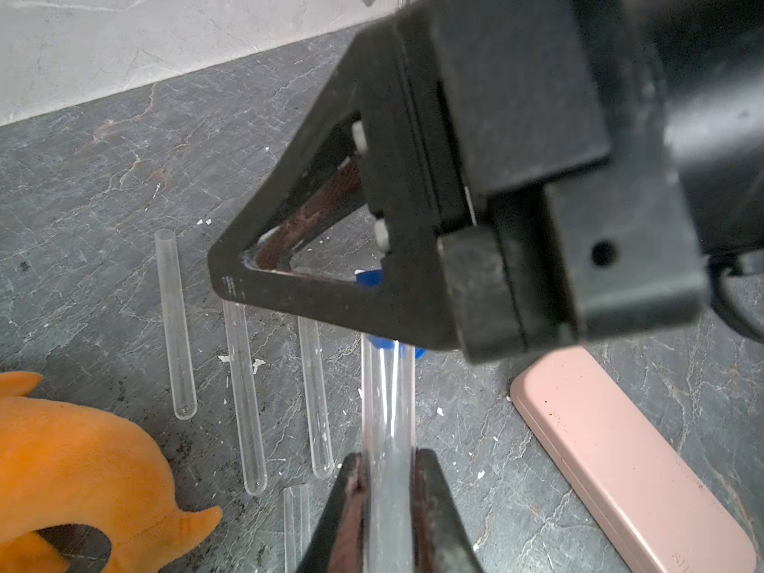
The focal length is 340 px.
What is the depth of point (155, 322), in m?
0.261
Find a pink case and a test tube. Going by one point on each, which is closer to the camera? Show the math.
Pink case: pixel (675, 534), depth ≈ 21.1 cm
Test tube: pixel (166, 247), depth ≈ 29.0 cm
Comparison: 21.1 < 29.0
Closer: pink case
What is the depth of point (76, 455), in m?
0.174
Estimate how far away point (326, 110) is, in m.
0.085
